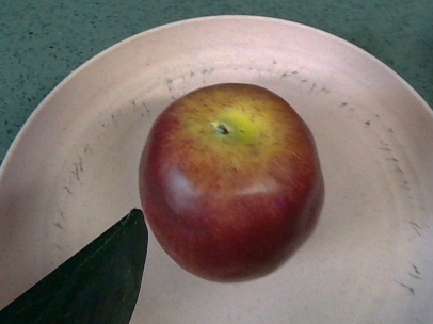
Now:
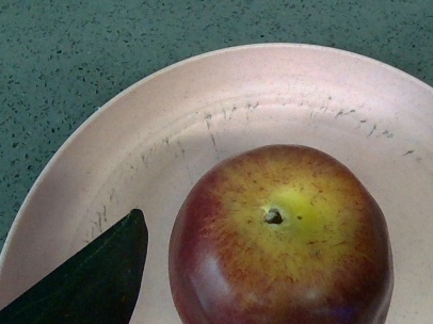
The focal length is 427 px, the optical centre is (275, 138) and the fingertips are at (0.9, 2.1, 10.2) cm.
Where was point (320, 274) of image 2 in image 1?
[258, 165]
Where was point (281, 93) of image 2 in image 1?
[232, 59]
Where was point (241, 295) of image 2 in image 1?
[196, 184]
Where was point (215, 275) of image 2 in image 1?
[175, 171]
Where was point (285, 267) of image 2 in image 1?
[230, 161]
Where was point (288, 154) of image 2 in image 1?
[232, 87]
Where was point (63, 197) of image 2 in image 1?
[43, 149]
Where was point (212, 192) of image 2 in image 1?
[171, 114]
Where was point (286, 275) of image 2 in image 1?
[231, 167]
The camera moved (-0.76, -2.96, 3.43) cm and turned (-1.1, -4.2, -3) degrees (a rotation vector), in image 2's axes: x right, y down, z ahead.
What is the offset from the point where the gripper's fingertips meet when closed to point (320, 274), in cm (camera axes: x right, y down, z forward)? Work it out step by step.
In image 1: (258, 165)
Lens distortion: small
With the camera's turn undone = (258, 165) rotated by (1.1, 4.2, 3) degrees = (288, 157)
Shift in y = 157 - 274 = -117 px
Pixels from centre = 157 - 138 = 19 px
Depth = (focal length * move down - pixels from centre * move ahead) / shift = (427 * (-2.96) - 19 * 3.43) / (-117) = (-1263.92 - 65.17) / (-117) = -1329.09 / (-117) = 11.4 cm
Right of the camera = (x - centre x) * depth / focal length = (320 - 275) * 11.4 / 427 = 1.2 cm
Down from the camera = (y - centre y) * depth / focal length = (274 - 138) * 11.4 / 427 = 3.6 cm
Offset = (right, down, depth) - fingertips = (1.2, 3.6, 11.4) - (0.9, 2.1, 10.2) = (0.3, 1.5, 1.2) cm
Between the fingers? no
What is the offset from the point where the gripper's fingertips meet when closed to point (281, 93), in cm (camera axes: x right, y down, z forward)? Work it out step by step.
In image 1: (232, 59)
Lens distortion: small
With the camera's turn undone = (232, 59) rotated by (1.1, 4.2, 3) degrees = (268, 50)
Shift in y = 50 - 93 = -43 px
Pixels from centre = 50 - 138 = -88 px
Depth = (focal length * move down - pixels from centre * move ahead) / shift = (427 * (-2.96) - (-88) * 3.43) / (-43) = (-1263.92 - (-301.84)) / (-43) = -962.08 / (-43) = 22.4 cm
Right of the camera = (x - centre x) * depth / focal length = (281 - 275) * 22.4 / 427 = 0.3 cm
Down from the camera = (y - centre y) * depth / focal length = (93 - 138) * 22.4 / 427 = -2.4 cm
Offset = (right, down, depth) - fingertips = (0.3, -2.4, 22.4) - (0.9, 2.1, 10.2) = (-0.6, -4.5, 12.2) cm
Between the fingers? no
